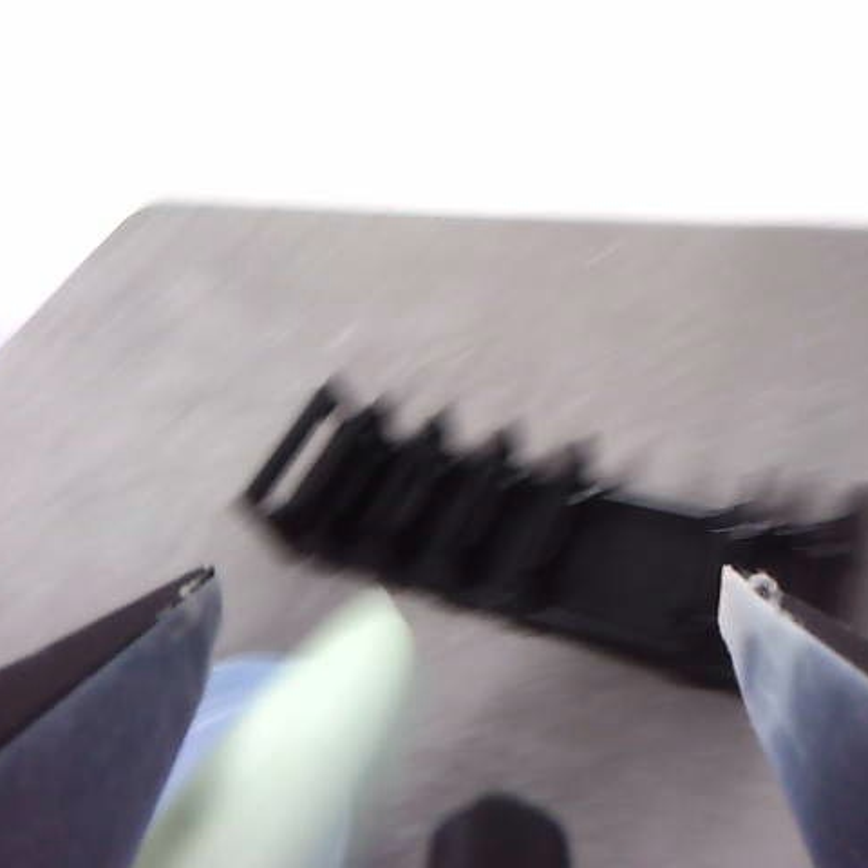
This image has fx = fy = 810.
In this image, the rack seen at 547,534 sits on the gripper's right.
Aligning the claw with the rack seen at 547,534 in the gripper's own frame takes 4.0 cm to the right and 18.6 cm down.
